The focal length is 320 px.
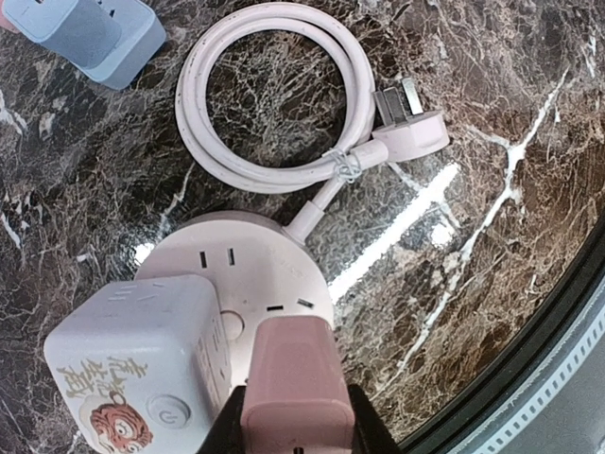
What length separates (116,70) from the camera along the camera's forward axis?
0.409 ft

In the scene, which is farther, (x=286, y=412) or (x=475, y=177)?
(x=475, y=177)

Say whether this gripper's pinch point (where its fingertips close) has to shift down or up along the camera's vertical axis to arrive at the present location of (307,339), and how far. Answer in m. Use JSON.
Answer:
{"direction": "up", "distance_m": 0.021}

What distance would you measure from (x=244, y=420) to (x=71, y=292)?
0.520 feet

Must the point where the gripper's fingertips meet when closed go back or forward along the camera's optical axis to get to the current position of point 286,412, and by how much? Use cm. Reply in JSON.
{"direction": "back", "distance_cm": 2.6}

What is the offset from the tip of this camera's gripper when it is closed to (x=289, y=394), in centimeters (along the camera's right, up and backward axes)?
(-0.4, 1.5, 2.4)

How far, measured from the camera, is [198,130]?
0.144m

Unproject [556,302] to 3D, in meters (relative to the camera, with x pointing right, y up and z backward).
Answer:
(0.215, -0.061, -0.201)

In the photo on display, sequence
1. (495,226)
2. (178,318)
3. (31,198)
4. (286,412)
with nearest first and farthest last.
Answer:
(286,412) < (178,318) < (31,198) < (495,226)

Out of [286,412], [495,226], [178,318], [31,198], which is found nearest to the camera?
[286,412]

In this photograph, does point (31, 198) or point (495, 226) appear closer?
point (31, 198)

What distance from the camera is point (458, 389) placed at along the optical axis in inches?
8.03

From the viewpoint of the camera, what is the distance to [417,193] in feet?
0.568

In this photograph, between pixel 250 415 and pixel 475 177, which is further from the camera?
pixel 475 177

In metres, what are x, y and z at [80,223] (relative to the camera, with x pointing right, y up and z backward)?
(-0.122, 0.003, -0.158)

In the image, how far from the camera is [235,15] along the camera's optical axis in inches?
5.47

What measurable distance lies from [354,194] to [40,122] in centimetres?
19.0

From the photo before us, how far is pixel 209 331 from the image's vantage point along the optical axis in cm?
10.9

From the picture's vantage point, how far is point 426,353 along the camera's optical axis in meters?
0.194

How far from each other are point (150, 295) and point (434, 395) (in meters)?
0.206

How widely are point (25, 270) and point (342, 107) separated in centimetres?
22.0

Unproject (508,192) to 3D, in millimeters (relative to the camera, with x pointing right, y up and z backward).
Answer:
(139, 23, -179)

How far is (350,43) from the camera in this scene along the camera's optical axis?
5.55 inches

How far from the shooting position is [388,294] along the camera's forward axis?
183 millimetres

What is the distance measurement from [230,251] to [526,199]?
19.2 centimetres

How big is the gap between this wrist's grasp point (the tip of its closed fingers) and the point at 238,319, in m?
0.061

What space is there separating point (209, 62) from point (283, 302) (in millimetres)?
121
